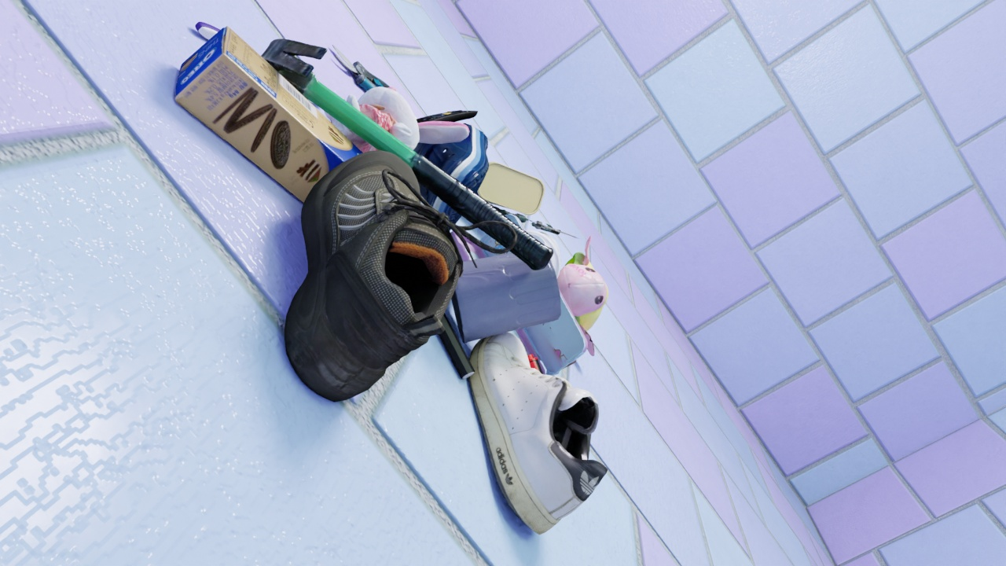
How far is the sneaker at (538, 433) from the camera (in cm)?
69.7
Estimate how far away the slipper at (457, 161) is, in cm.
94.4
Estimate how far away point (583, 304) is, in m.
1.103
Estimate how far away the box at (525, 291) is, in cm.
88.9
